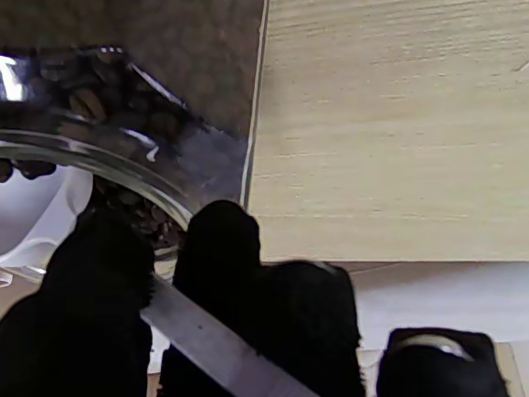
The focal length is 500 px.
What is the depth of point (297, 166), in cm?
33.1
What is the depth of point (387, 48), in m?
0.241
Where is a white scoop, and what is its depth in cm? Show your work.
Pixel: (15, 216)
Opposite edges: (16, 266), (20, 172)
Size in the image = √((20 − 16)² + (266 − 172)²) = 94 px
Physical size ≈ 2.5 cm
Distance from the camera = focal length × physical size / size in the image = 500 × 2.5 / 94 = 13.3 cm
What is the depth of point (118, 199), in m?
0.135
